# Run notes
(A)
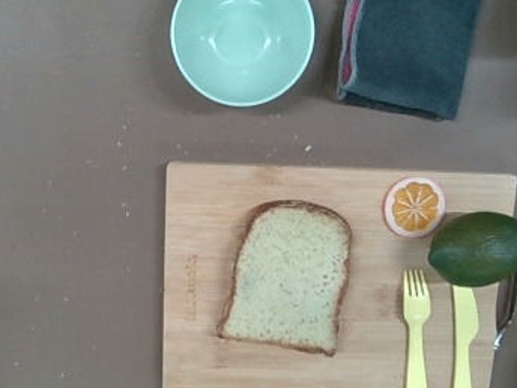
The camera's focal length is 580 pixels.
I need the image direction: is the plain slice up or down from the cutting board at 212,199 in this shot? down
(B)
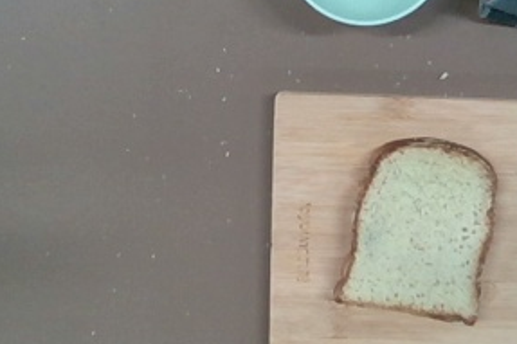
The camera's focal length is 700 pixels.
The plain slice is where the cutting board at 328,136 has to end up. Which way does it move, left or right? right
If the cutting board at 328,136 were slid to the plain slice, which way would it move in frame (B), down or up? down
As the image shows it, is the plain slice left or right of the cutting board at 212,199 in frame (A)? right
